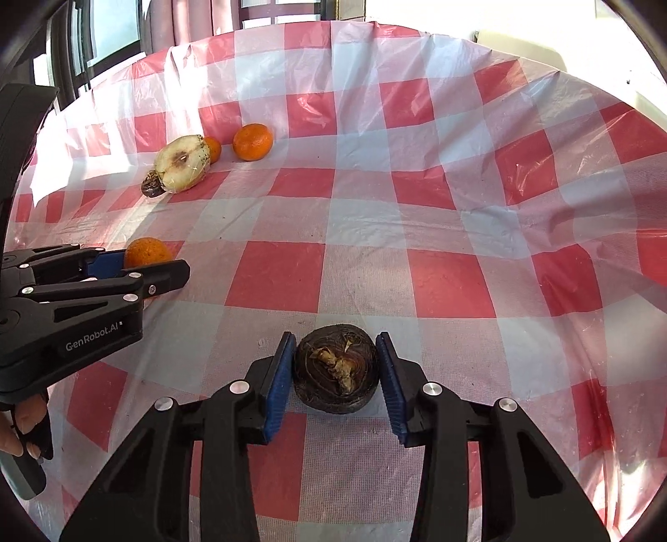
Input: the camera and point column 342, row 431 less than 21 centimetres apart? Format: JSON
Output: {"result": true}
Input: the camera and point column 192, row 258 less than 30 centimetres apart? Format: JSON
Output: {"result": true}
Input: the camera and point column 419, row 385 less than 10 centimetres apart? Format: JSON
Output: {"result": true}
